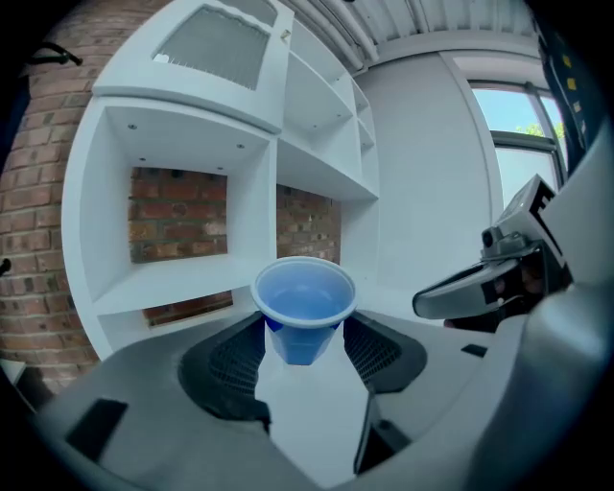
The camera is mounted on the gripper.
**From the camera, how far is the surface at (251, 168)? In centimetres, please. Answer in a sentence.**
The scene depth at the surface at (251, 168) is 26.5 centimeters.

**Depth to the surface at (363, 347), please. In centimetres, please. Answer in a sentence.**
The estimated depth of the surface at (363, 347) from the camera is 6.6 centimeters.

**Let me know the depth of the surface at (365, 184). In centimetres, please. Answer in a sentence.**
From where the picture was taken, the surface at (365, 184) is about 55.7 centimeters away.

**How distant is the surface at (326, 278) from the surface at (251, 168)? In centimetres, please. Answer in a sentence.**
Measured point to point, the surface at (251, 168) and the surface at (326, 278) are 27.0 centimeters apart.

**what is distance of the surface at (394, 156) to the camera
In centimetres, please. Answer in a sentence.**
Measured from the camera, the surface at (394, 156) is 66.3 centimeters away.

